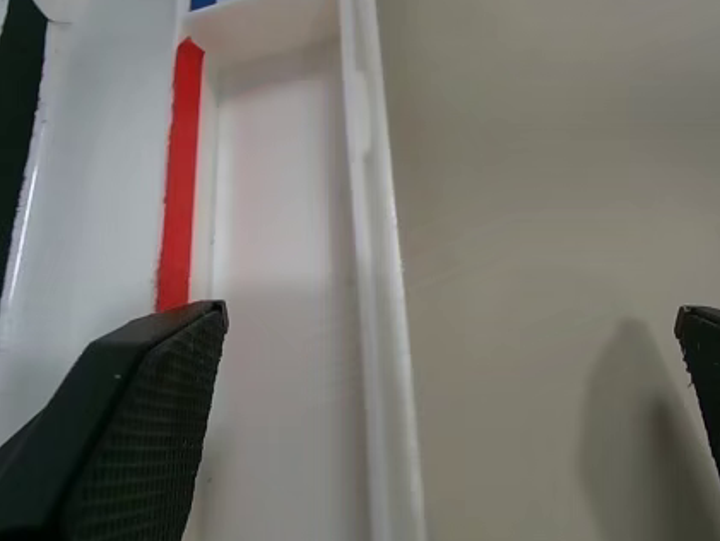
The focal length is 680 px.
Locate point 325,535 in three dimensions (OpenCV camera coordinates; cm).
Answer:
(-0.5, 4.0, 10.1)

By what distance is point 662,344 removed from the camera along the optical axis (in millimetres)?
105

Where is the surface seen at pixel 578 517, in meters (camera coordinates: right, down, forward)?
(0.033, 0.037, 0.098)

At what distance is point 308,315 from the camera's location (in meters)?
0.118

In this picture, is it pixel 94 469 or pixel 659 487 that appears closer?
pixel 94 469

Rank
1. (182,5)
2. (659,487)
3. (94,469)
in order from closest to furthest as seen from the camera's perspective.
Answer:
(94,469), (659,487), (182,5)

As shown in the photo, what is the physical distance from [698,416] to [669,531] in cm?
1.8

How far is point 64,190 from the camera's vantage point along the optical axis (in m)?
0.140

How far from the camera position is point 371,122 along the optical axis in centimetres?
10.4

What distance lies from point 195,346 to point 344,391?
3.0 cm

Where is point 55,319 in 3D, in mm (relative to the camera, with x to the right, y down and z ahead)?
(-56, 9, 127)

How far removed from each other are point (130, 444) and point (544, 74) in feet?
0.333

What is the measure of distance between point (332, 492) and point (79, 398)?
47 mm

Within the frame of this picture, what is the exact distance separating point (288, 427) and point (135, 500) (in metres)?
0.043

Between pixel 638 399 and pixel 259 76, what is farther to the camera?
pixel 259 76

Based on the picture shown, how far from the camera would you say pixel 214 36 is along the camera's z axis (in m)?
0.136

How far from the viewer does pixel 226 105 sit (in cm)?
14.2

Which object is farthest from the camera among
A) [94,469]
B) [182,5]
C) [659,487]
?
[182,5]

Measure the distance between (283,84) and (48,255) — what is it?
0.186 ft

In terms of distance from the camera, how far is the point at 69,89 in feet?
0.500

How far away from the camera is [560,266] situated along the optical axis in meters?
0.113

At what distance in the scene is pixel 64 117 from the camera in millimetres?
149

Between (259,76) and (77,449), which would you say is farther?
(259,76)
